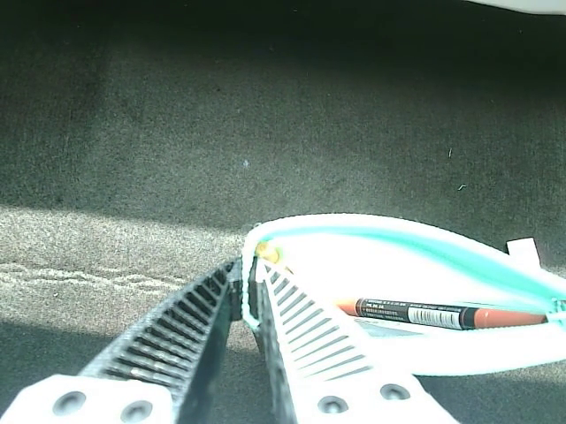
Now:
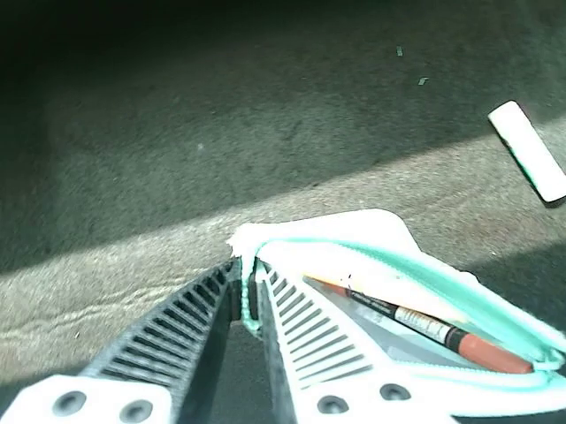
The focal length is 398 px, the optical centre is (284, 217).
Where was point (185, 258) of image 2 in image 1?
[193, 262]
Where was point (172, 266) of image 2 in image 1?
[178, 265]
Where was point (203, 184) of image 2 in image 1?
[235, 197]
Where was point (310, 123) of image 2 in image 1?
[353, 183]
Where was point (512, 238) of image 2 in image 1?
hidden
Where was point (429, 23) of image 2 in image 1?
[483, 140]
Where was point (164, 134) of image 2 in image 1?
[217, 139]
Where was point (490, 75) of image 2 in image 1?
[515, 204]
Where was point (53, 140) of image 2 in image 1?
[107, 100]
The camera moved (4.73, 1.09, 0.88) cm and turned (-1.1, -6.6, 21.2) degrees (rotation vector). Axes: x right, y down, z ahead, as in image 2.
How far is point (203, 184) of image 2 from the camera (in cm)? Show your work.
Match in image 1: (235, 197)
Lens distortion: small
Without the rotation = (235, 197) rotated by (1.1, 6.6, -21.2) degrees = (275, 200)
Shift in x = 275 - 203 = 72 px
Pixels from centre = 275 - 284 = -9 px
Depth = (focal length × move right - pixels from centre × move ahead) / shift = (398 × 4.73 - (-9) × 0.88) / 72 = (1882.54 - (-7.92)) / 72 = 1890.46 / 72 = 26.3 cm
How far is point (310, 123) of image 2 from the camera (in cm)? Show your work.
Match in image 1: (353, 183)
Lens distortion: small
Without the rotation = (353, 183) rotated by (1.1, 6.6, -21.2) degrees = (381, 143)
Shift in x = 381 - 310 = 71 px
Pixels from centre = 381 - 284 = 97 px
Depth = (focal length × move right - pixels from centre × move ahead) / shift = (398 × 4.73 - 97 × 0.88) / 71 = (1882.54 - 85.36) / 71 = 1797.18 / 71 = 25.3 cm
